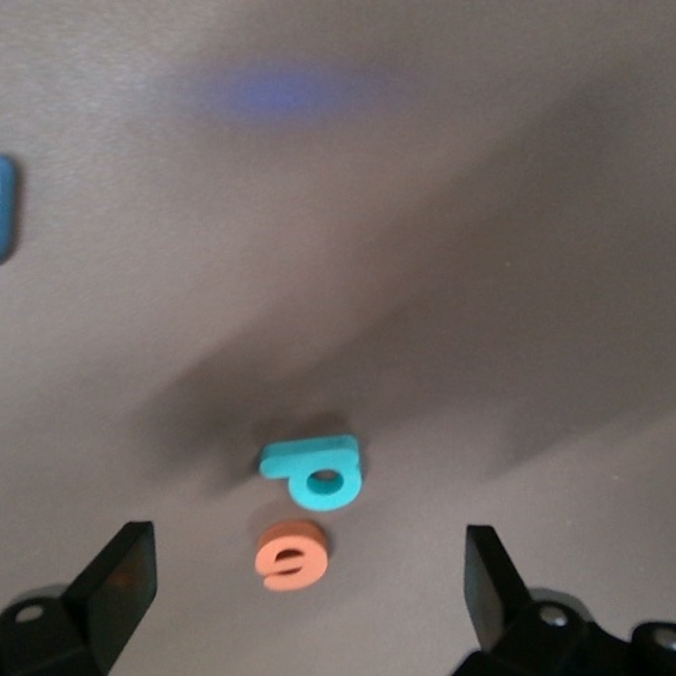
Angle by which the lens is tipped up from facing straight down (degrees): 25°
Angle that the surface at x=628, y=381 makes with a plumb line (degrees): 90°
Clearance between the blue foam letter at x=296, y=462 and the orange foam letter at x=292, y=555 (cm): 1.3 centimeters
